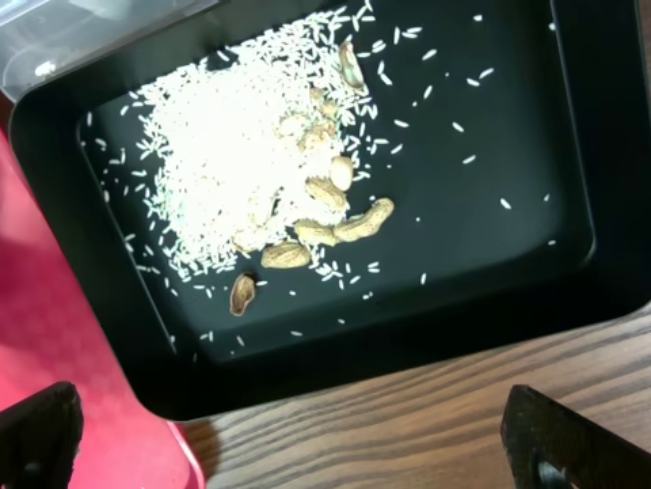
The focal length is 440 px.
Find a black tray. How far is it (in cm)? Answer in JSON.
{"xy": [540, 165], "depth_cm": 21.9}
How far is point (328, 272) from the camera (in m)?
0.247
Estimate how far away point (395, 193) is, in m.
0.230
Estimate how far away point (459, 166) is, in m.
0.223
